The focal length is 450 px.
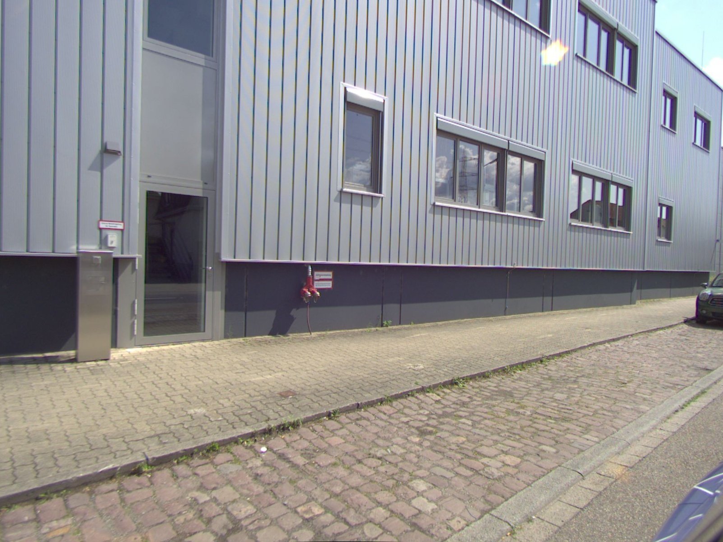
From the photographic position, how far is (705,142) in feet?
77.4

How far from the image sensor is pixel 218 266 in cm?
685

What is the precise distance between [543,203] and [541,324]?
3.72 meters

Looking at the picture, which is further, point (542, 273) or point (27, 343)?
point (542, 273)

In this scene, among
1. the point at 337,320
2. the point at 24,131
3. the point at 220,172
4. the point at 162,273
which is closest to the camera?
the point at 24,131

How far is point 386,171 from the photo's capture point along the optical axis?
28.8 ft

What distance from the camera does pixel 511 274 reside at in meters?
12.0

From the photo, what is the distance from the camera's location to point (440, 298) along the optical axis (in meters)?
10.2

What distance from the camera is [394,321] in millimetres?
9346

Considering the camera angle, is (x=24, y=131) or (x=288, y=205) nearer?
(x=24, y=131)

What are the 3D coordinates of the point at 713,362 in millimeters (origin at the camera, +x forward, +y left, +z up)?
(7723, -5900, -1484)

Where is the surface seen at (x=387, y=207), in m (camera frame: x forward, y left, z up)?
(8.86, -0.51, 1.21)

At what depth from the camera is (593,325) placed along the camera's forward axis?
10.7 m

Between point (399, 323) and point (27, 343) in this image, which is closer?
point (27, 343)

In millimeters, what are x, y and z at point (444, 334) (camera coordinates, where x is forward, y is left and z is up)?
(8558, -1563, -1161)

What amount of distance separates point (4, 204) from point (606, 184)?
1599 cm

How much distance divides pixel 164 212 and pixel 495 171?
8.43 m

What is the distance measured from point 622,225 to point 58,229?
16.7 m

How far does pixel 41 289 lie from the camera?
5431mm

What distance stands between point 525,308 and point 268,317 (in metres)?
7.71

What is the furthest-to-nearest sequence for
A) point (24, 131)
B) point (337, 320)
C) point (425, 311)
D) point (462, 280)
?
point (462, 280)
point (425, 311)
point (337, 320)
point (24, 131)

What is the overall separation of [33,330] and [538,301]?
38.4 ft

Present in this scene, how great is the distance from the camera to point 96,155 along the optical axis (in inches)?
217
